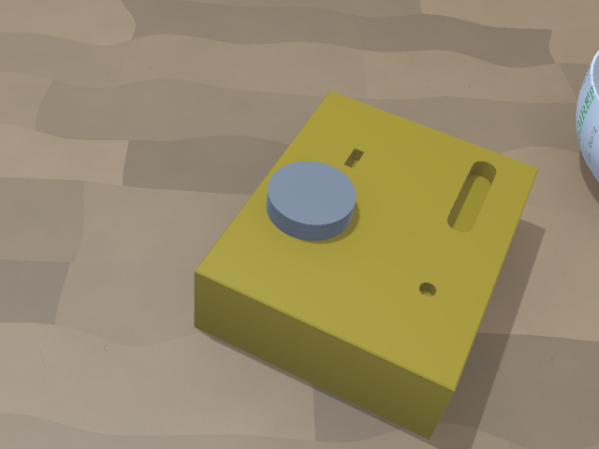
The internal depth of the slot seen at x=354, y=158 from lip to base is 6 mm.
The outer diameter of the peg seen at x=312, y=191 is 32 mm.
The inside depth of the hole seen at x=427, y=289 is 5 mm.
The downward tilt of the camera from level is 48 degrees.
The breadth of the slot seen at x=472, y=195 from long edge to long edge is 10 mm.
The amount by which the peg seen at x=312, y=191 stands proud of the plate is 9 mm.
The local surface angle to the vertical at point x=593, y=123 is 3 degrees.
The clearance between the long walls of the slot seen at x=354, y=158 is 4 mm.
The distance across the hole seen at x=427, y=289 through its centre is 6 mm.
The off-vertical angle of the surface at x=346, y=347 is 1 degree.
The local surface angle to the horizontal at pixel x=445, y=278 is 0 degrees.
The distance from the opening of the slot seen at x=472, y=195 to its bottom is 8 mm.
